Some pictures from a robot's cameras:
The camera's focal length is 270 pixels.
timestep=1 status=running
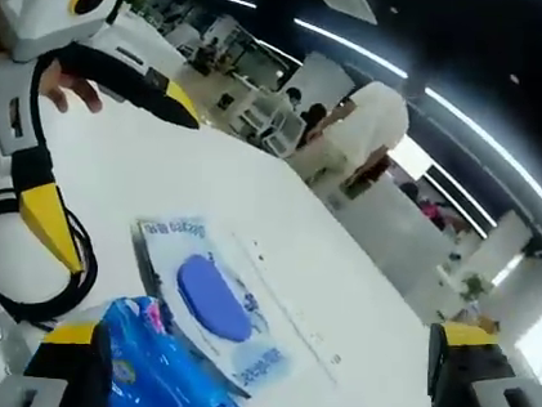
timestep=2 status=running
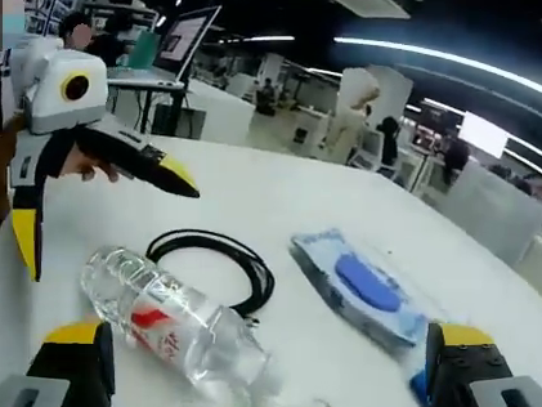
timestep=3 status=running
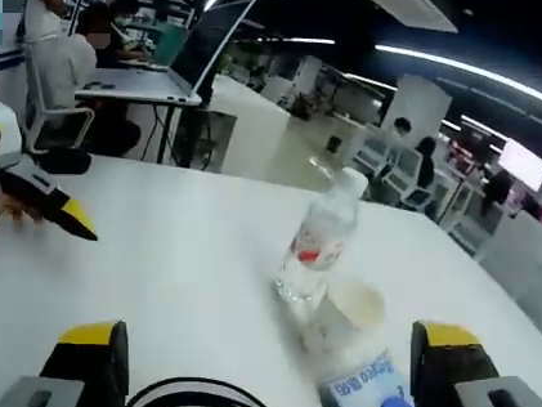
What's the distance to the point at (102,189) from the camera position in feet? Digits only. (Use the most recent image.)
1.2
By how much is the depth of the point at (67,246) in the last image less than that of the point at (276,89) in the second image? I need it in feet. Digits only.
16.1
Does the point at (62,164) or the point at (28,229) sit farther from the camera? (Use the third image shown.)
point at (62,164)
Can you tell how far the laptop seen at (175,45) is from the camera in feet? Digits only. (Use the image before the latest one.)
2.3
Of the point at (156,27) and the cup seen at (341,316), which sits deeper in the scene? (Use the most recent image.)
point at (156,27)
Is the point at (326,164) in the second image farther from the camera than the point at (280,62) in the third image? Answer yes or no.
no
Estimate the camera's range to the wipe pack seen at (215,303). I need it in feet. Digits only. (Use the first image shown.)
0.9
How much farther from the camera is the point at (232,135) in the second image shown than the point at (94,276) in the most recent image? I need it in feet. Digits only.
6.2
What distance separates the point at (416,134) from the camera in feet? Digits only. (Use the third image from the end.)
14.1
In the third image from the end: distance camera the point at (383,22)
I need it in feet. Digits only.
9.1
